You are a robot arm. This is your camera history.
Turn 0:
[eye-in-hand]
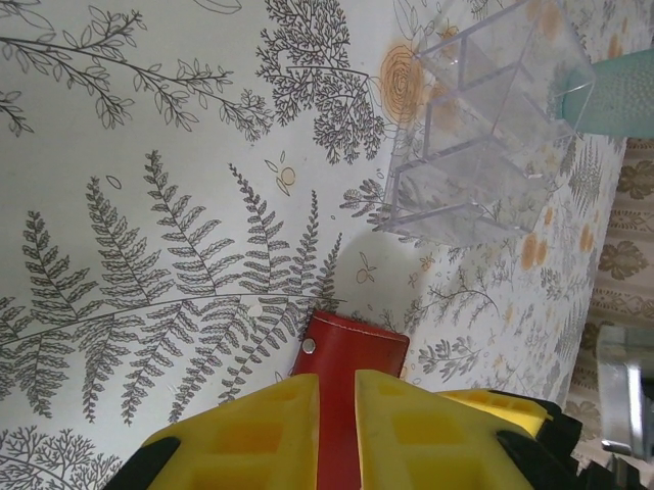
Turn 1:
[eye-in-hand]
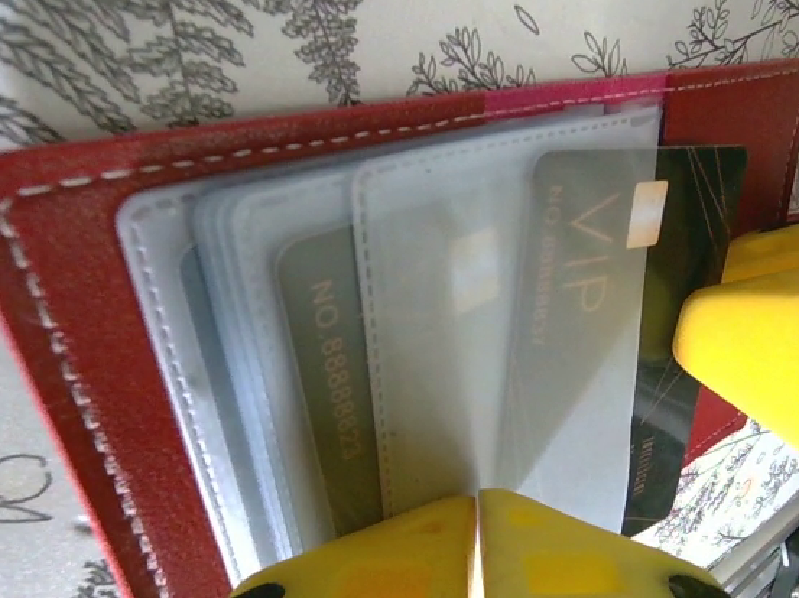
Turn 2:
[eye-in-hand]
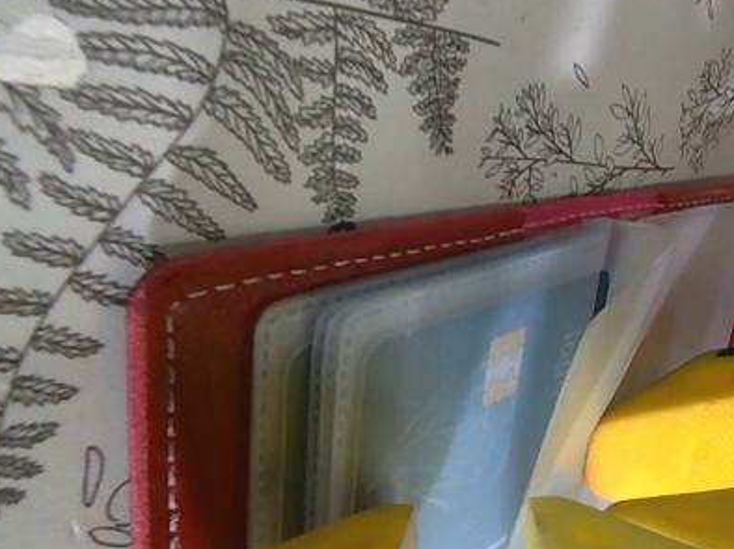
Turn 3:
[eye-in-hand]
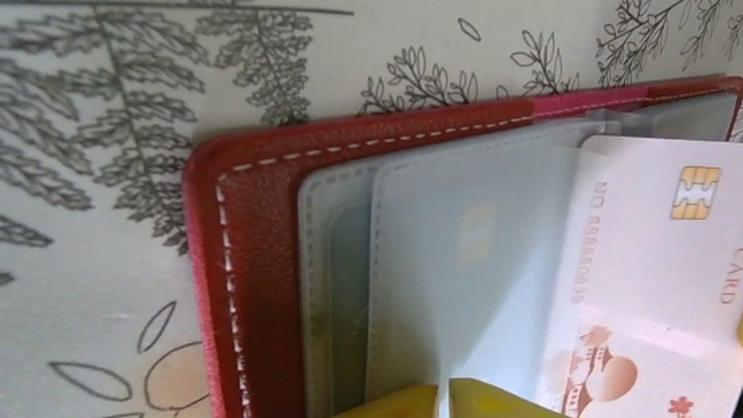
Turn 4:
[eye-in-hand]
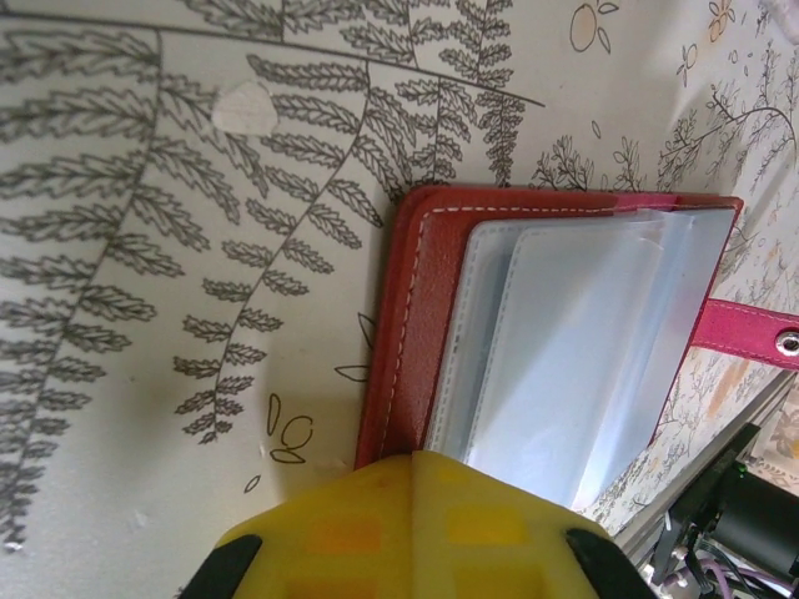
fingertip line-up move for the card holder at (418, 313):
Right 0.1cm, up 3.5cm.
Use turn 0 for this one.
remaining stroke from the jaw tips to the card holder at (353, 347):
7.8cm.
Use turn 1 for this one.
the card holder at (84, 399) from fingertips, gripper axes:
Left 4.3cm, up 3.7cm, back 1.9cm.
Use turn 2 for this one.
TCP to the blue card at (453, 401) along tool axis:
1.1cm.
